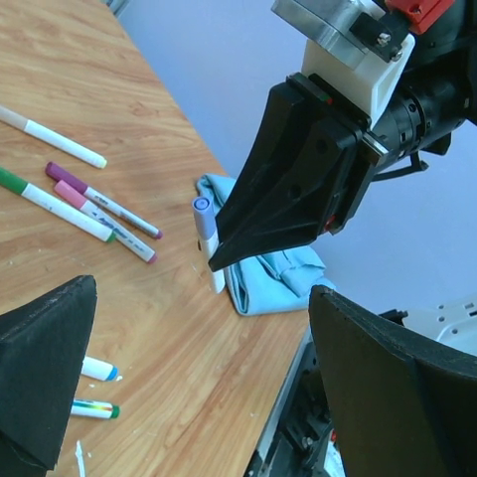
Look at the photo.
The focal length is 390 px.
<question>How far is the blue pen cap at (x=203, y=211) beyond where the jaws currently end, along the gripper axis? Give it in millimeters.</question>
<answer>Roughly 75 millimeters</answer>
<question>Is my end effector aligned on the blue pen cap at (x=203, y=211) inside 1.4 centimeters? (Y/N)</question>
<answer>N</answer>
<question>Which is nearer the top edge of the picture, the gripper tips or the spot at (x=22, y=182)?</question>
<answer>The spot at (x=22, y=182)</answer>
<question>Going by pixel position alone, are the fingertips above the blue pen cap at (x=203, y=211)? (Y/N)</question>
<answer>N</answer>
